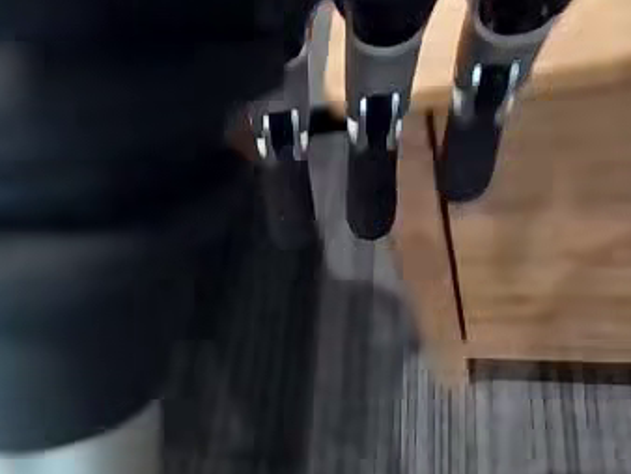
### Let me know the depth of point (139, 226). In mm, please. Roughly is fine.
~97 millimeters.

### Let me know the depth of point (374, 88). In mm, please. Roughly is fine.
~156 millimeters.

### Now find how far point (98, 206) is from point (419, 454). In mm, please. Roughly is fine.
~664 millimeters.

